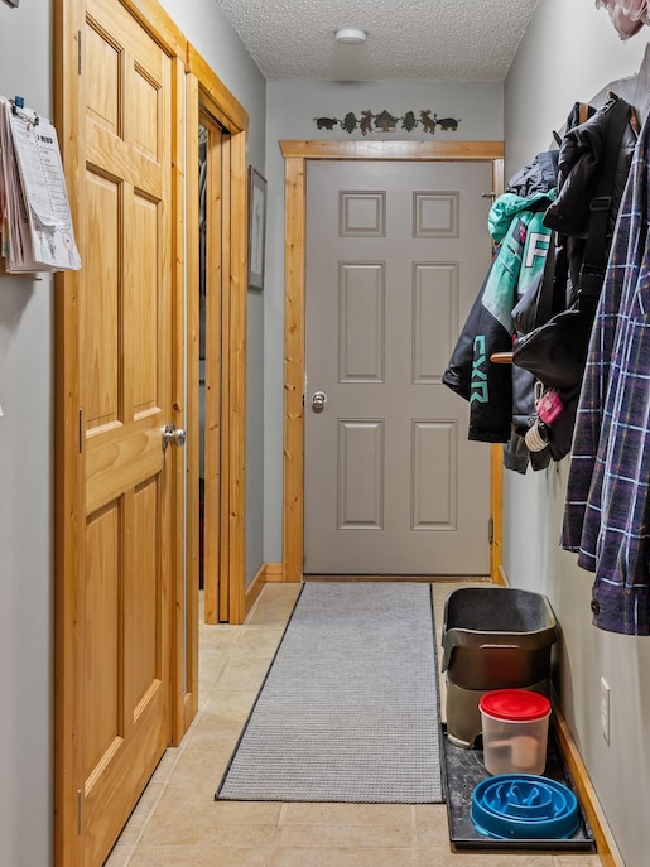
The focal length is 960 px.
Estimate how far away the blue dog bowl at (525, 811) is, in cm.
235.9
